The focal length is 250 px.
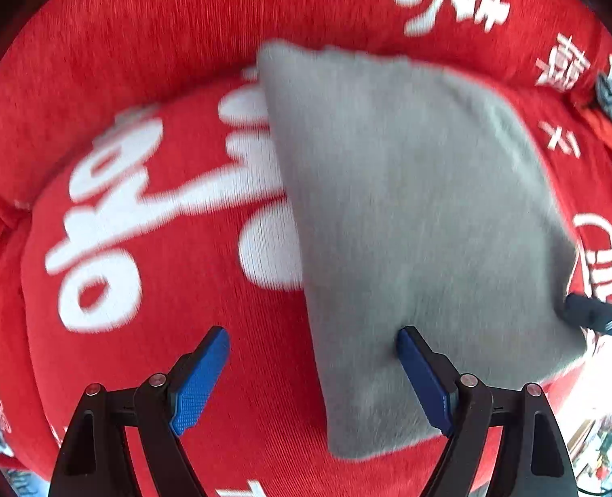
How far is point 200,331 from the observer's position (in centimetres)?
13.7

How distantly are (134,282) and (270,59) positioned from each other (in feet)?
0.65

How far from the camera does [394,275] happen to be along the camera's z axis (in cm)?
11.8

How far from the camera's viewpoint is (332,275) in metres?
0.12

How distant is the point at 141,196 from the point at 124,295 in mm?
80

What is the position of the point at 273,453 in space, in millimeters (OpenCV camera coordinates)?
(-21, 127, 116)

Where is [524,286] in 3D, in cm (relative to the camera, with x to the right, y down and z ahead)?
(14.3, 2.3, 11.5)

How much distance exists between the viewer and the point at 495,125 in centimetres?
14.3

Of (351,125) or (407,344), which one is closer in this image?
(407,344)

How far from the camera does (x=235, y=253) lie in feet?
0.49

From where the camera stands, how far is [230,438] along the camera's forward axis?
0.12 meters

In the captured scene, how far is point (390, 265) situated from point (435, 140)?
0.09 metres

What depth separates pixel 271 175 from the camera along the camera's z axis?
0.543ft

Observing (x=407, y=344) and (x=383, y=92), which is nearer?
(x=407, y=344)

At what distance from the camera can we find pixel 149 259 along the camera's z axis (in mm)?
150

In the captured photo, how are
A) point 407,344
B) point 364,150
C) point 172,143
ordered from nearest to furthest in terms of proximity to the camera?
point 407,344
point 364,150
point 172,143

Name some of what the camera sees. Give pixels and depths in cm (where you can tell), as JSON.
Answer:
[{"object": "grey folded garment", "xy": [412, 212], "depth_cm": 12.5}, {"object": "red sofa backrest", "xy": [149, 47]}]

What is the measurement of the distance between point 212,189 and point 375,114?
0.397ft
